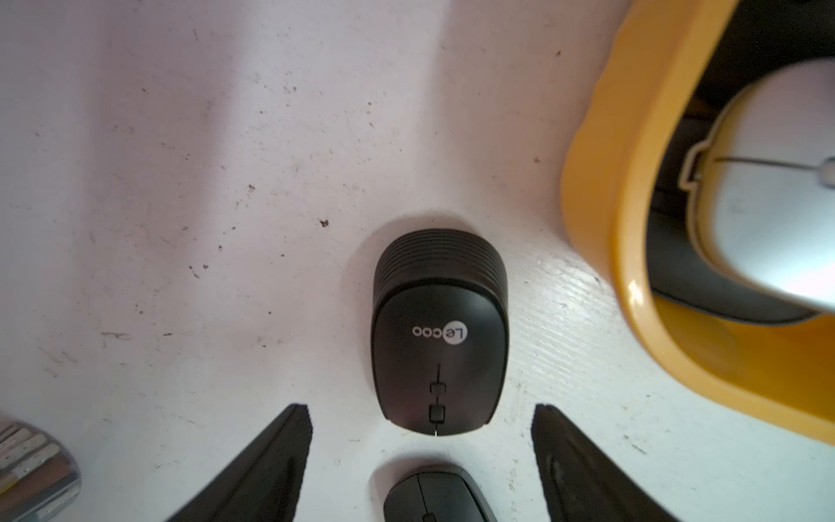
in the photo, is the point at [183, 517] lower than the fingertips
Yes.
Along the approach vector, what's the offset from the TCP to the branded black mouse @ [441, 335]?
Roughly 2.5 cm ahead of the tips.
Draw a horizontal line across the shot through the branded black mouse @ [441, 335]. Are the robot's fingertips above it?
No.
